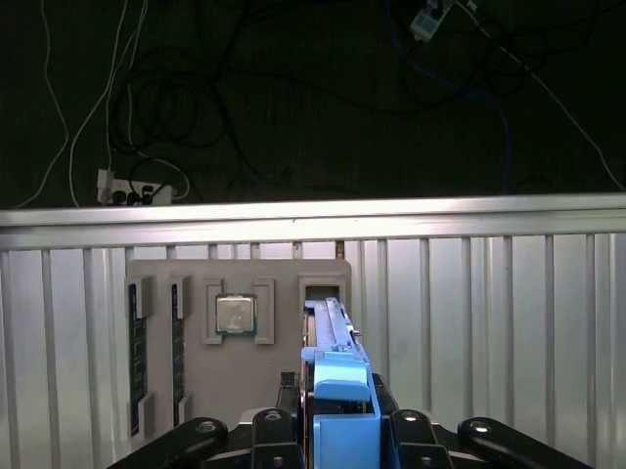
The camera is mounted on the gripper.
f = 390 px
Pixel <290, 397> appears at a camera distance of 129 mm.
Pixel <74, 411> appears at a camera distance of 368 mm.
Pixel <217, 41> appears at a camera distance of 1180 mm.
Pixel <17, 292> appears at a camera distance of 363 mm.
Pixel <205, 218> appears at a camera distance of 363 mm.
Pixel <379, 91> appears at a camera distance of 1188 mm.
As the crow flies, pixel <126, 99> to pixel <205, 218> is 1045 mm.
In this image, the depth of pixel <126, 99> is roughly 1192 mm.
